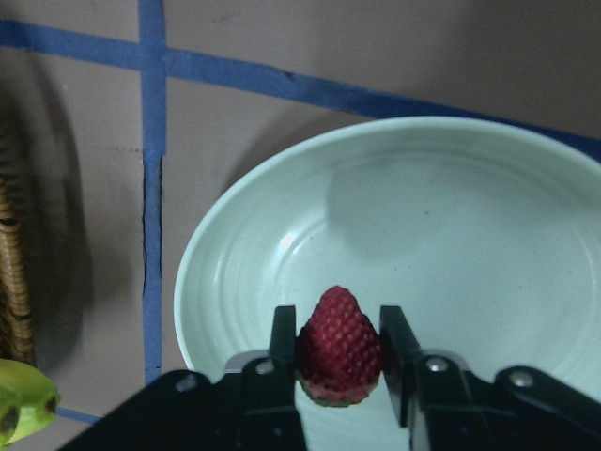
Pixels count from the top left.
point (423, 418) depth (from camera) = 84 mm
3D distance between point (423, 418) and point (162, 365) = 198 mm
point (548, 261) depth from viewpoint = 173 mm
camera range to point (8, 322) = 187 mm
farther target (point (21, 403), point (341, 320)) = point (21, 403)
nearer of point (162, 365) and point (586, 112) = point (586, 112)
